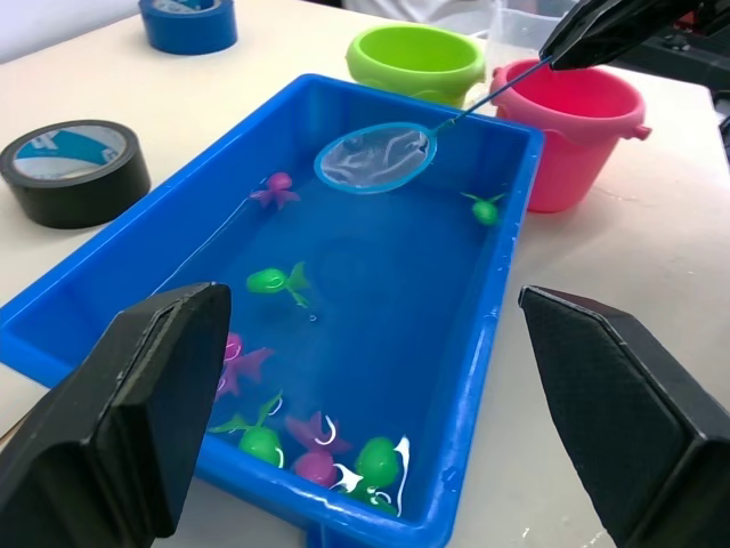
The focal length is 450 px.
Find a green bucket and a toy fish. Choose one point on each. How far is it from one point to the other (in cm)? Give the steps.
Green bucket: pixel (429, 63), depth ~ 43.4 cm
Toy fish: pixel (269, 280), depth ~ 28.5 cm
Difference across the image ~ 24.2 cm
Depth difference = 43.4 - 28.5 = 14.9 cm
Total distance = sqrt(difference across the image**2 + depth difference**2) = sqrt(24.2**2 + 14.9**2) = 28.4 cm
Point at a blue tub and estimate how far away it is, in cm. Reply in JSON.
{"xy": [386, 354], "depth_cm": 26.2}
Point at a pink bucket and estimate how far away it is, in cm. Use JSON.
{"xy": [582, 122], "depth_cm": 31.0}
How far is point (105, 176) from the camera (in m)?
0.33
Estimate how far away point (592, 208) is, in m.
0.40
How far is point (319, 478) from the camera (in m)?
0.20
